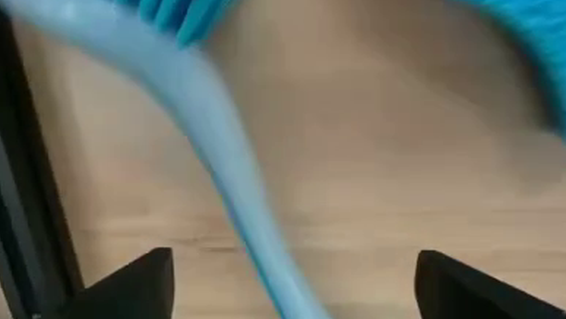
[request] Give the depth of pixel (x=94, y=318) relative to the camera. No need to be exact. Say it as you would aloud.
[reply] seven centimetres
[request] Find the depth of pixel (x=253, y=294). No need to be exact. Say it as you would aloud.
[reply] eighteen centimetres
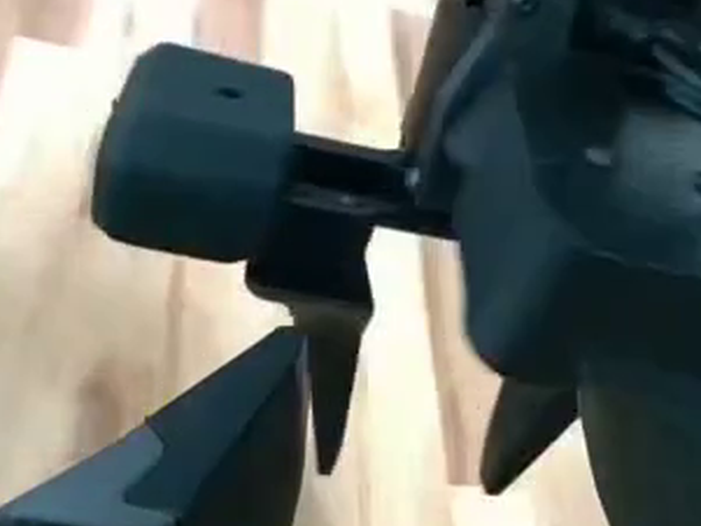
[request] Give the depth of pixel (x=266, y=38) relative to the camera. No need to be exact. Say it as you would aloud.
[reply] forty-seven centimetres
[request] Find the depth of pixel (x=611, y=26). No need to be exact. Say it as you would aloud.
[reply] fifteen centimetres
